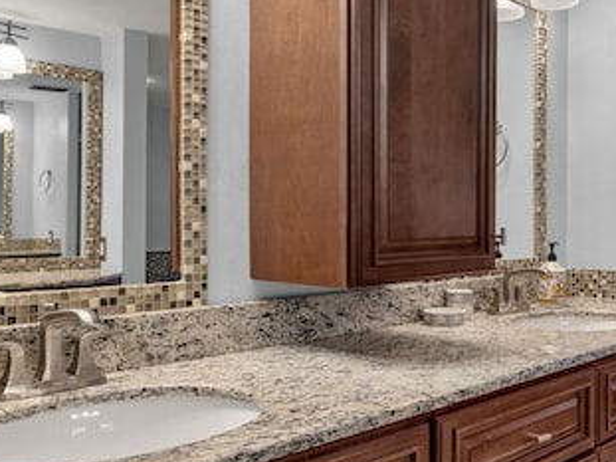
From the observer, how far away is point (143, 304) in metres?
1.49

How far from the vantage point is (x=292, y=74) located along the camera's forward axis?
1522mm

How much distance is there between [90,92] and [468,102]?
2.73ft

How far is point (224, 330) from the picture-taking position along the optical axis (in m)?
1.57

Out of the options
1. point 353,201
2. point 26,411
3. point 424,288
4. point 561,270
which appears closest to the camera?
point 26,411

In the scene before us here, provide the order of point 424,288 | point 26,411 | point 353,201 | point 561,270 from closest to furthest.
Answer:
1. point 26,411
2. point 353,201
3. point 424,288
4. point 561,270

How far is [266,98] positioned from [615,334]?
108cm

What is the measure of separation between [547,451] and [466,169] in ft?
2.16

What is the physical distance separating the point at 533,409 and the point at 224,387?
2.12 feet

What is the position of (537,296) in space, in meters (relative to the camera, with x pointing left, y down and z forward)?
(-0.81, 0.23, 2.39)

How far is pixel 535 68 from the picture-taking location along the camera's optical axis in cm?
261

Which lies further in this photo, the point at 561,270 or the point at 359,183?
the point at 561,270

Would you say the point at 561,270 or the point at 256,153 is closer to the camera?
the point at 256,153

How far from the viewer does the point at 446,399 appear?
3.97ft

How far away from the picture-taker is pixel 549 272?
2.41 metres

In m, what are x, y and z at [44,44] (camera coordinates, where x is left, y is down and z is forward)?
(0.52, -0.37, 1.49)

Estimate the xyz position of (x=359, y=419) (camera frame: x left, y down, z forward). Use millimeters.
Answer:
(-81, 283, 1069)

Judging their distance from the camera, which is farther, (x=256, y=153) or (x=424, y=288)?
(x=424, y=288)

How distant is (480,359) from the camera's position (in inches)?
58.5

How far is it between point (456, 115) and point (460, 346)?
0.55 m

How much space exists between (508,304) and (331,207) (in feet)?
3.39

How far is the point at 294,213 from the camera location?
5.03 feet

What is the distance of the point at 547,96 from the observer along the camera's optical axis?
2646mm
